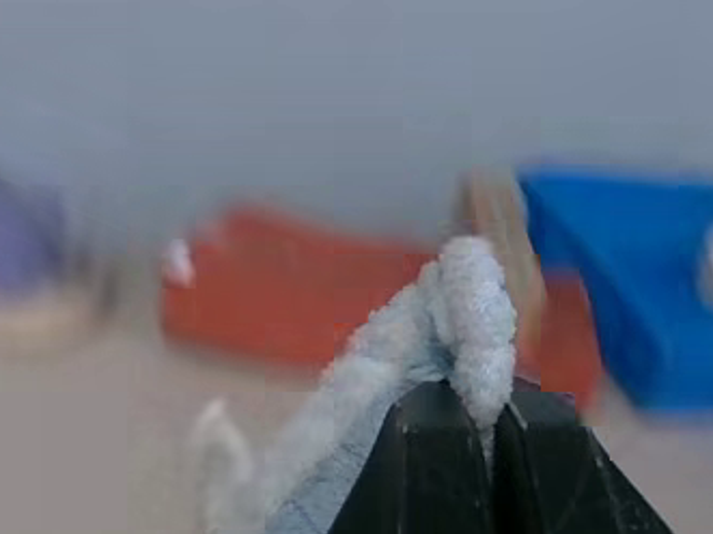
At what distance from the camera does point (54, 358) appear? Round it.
About 45 cm.

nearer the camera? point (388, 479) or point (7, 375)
Point (388, 479) is nearer the lens.

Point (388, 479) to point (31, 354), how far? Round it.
roughly 42 cm

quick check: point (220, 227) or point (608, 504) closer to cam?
Point (608, 504) is closest.

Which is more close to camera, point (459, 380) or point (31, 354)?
Point (459, 380) is in front.

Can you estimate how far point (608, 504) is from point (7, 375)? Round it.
Best guess: 41 cm.

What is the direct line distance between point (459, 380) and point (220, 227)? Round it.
approx 40 cm

